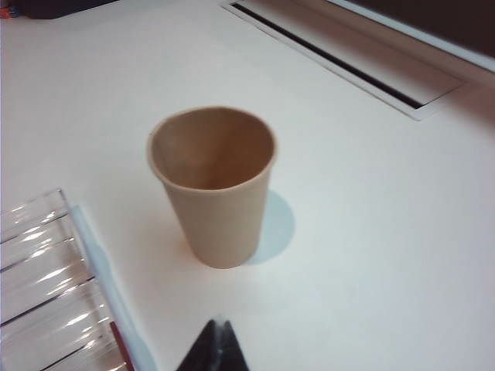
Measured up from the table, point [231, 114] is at 8.9 centimetres.
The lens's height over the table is 22.1 centimetres.
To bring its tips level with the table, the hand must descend 12.6 centimetres.
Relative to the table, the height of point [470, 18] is 5.2 centimetres.
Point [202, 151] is 6.5 centimetres above the table.
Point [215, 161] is 5.4 centimetres above the table.
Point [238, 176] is 4.1 centimetres above the table.
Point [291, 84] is 0.0 centimetres above the table.
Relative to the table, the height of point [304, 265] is 0.0 centimetres.
